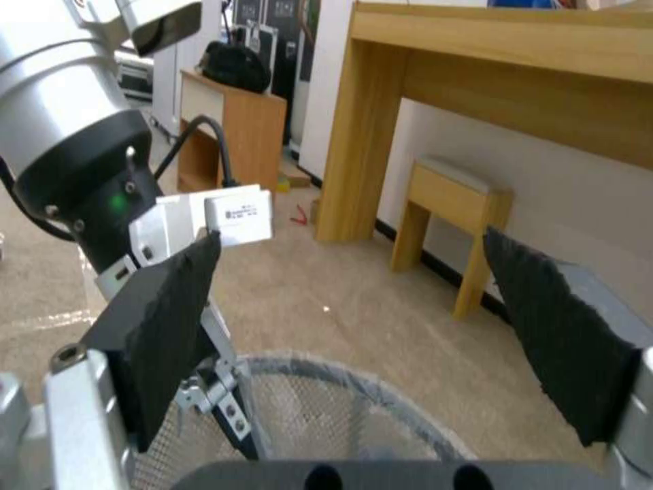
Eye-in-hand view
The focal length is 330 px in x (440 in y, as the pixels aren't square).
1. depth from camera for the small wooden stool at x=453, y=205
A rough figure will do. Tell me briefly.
Roughly 1.2 m.
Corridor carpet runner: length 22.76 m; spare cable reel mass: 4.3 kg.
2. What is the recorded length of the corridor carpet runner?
The recorded length of the corridor carpet runner is 22.76 m.
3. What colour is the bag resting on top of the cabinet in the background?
The bag is black.
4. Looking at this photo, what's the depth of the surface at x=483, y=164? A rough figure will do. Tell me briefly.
It's roughly 1.4 m from the lens.
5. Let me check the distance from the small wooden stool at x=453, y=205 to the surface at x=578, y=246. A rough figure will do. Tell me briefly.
Just about 0.4 m.
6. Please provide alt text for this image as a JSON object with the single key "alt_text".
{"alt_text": "View from a gripper above a mesh basket, with a robotic arm on the left and furniture along a wall in the background."}
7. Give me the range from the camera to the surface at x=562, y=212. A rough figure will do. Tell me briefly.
Close to 1.2 m.
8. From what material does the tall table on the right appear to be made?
The tall table appears to be made of wood.
